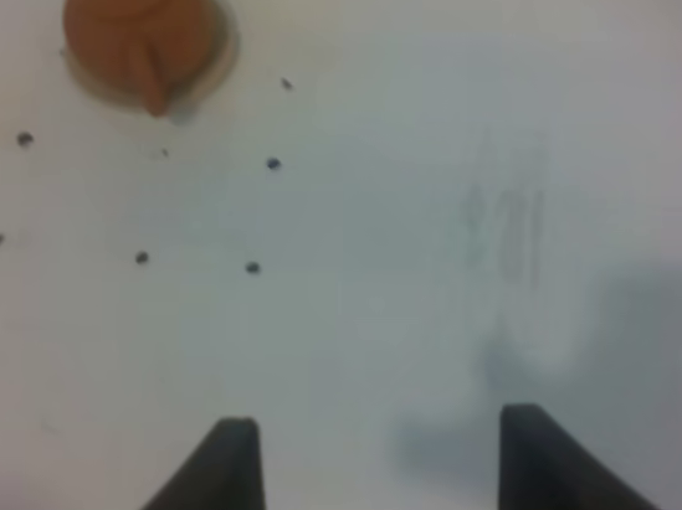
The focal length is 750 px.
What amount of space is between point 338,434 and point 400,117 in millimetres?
199

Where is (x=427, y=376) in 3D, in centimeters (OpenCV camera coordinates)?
(4.6, 6.5, 39.7)

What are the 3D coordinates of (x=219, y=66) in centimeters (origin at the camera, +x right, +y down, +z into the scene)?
(-7.9, -12.2, 48.5)

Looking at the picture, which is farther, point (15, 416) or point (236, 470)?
point (15, 416)

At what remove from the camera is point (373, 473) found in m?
0.38

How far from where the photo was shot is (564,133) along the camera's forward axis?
1.502 ft

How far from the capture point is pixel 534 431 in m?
0.10

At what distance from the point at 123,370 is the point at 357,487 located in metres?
0.14

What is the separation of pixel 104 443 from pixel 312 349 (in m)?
0.12

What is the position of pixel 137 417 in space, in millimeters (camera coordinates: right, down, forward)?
(-106, 85, 391)

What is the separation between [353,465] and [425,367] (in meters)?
0.06

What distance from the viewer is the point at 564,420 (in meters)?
0.39

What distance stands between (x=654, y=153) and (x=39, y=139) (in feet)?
1.22

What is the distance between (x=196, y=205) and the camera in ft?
1.45

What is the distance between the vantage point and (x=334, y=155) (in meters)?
0.46

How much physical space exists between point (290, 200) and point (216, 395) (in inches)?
4.80

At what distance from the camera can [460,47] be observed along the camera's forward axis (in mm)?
487

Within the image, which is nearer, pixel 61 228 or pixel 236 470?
pixel 236 470

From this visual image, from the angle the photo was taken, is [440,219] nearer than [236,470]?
No

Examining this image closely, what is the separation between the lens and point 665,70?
0.47 metres

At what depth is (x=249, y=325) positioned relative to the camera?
16.16 inches
